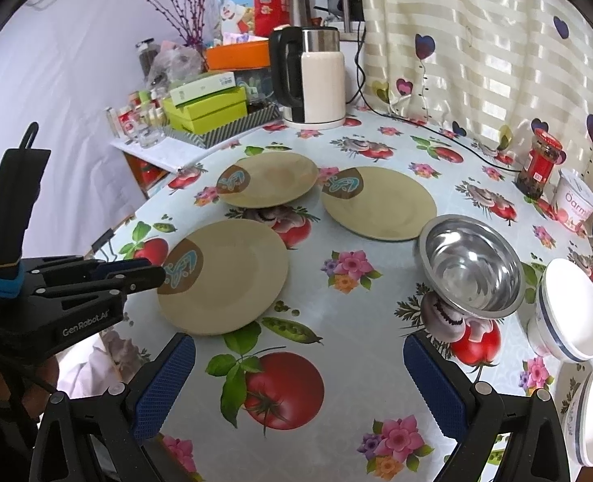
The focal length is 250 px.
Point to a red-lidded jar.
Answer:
[541, 164]

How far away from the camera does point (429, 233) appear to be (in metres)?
0.227

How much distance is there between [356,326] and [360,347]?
2.0cm

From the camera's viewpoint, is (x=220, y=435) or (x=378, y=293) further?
(x=378, y=293)

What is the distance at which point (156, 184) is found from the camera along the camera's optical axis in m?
0.889

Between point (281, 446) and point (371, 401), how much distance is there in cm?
7.9

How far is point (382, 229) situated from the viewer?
27.4 cm

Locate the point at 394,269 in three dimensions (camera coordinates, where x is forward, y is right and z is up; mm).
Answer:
(246, 103, -29)

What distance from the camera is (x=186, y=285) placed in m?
0.251

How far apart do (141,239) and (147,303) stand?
0.405 feet

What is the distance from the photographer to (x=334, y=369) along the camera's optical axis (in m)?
0.185

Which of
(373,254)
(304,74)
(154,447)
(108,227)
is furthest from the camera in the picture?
(108,227)

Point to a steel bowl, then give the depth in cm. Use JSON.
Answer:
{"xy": [472, 262], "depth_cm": 23.4}

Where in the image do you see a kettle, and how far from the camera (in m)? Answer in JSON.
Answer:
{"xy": [311, 75], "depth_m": 0.422}

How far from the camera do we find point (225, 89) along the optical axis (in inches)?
18.95

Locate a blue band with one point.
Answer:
(0, 282)

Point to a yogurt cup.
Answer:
(576, 205)

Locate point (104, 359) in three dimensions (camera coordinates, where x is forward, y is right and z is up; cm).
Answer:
(19.3, -21.3, -12.4)

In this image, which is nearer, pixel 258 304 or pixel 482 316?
pixel 482 316

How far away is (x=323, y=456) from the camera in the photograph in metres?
0.134

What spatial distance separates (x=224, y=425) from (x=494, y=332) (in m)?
0.266

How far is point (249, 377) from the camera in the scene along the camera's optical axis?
185 millimetres
